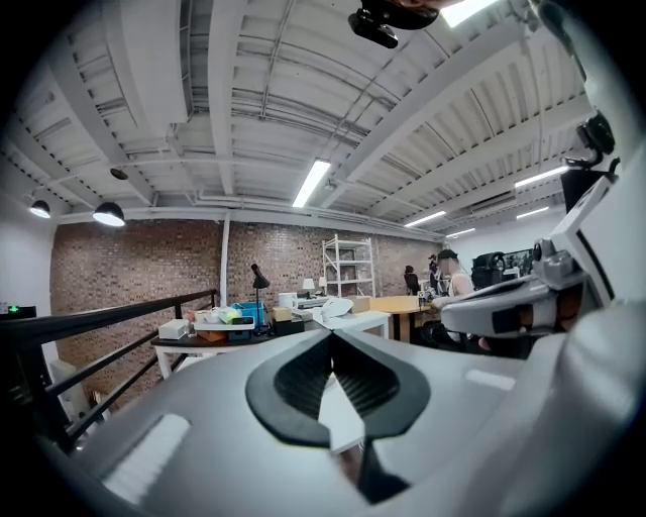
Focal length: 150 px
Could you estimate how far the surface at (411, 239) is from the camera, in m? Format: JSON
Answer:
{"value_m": 5.147}
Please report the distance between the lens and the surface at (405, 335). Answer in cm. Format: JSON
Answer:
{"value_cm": 211.9}
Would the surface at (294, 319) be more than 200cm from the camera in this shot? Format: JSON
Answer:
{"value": false}
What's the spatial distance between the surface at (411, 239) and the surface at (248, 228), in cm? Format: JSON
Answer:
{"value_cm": 519.7}
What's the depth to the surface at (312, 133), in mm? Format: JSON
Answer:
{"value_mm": 1683}
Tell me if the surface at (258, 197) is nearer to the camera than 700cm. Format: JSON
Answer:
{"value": true}
